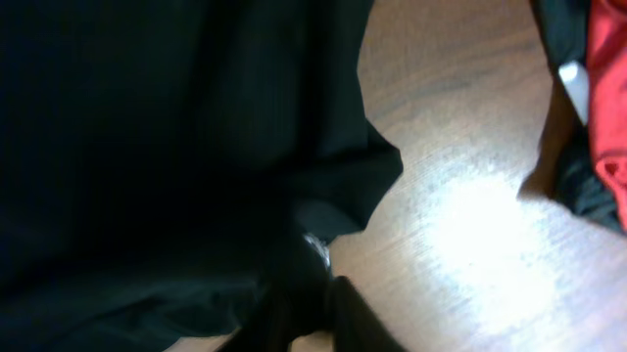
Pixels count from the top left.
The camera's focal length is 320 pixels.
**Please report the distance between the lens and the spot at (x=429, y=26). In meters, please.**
0.200 m.

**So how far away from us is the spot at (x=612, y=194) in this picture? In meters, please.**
0.206 m.

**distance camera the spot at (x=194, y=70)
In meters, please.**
0.185 m.

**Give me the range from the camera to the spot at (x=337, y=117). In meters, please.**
0.189 m.

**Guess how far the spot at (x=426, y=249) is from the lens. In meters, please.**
0.226 m.

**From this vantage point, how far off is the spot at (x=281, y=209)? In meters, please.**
0.191 m.

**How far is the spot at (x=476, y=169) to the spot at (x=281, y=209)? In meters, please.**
0.139 m.

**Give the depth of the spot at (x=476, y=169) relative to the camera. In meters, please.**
0.221 m.

